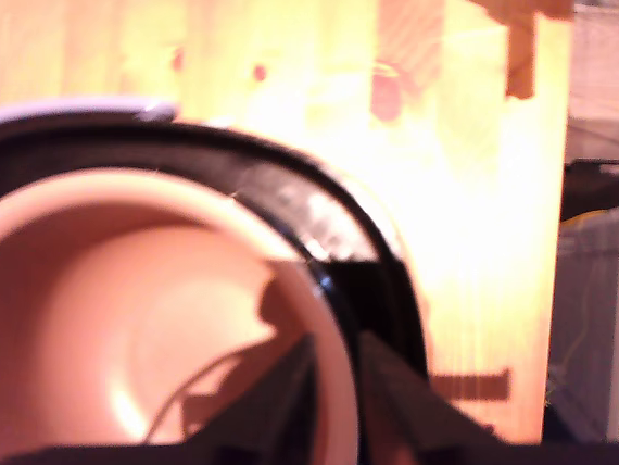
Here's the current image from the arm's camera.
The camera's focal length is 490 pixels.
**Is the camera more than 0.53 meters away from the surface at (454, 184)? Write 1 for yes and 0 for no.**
0

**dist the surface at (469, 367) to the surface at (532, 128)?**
Roughly 0.149 meters.

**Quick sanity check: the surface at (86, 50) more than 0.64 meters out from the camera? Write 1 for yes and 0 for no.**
0

